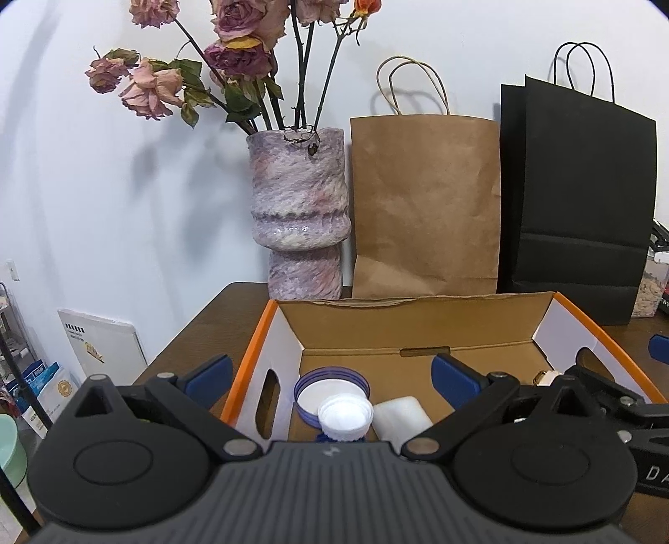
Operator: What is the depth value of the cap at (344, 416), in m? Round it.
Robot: Roughly 0.21 metres.
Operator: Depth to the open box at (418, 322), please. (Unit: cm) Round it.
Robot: Roughly 32 centimetres.
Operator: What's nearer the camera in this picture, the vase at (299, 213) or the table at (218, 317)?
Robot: The vase.
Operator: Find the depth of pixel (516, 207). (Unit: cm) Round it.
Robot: Roughly 33 centimetres.
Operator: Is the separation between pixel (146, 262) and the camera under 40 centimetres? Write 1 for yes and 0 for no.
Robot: 0
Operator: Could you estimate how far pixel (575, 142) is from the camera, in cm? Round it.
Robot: Roughly 27 centimetres.
